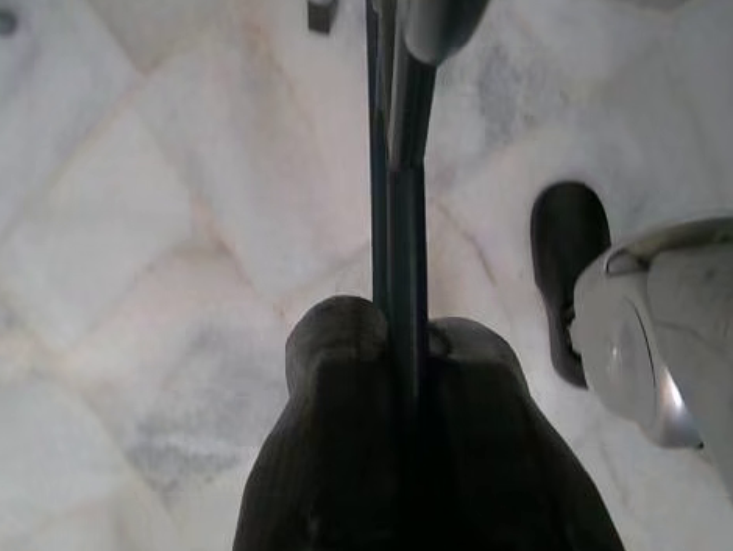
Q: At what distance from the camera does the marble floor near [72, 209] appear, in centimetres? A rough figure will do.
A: 67cm.
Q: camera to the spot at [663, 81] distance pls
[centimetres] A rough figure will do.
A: 58cm.
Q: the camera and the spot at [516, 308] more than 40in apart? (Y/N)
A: N
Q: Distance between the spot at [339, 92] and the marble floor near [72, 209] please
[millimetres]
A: That's roughly 314mm.
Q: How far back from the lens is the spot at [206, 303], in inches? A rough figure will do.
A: It's 26in away.
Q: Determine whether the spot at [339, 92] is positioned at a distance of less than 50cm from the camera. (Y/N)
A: N
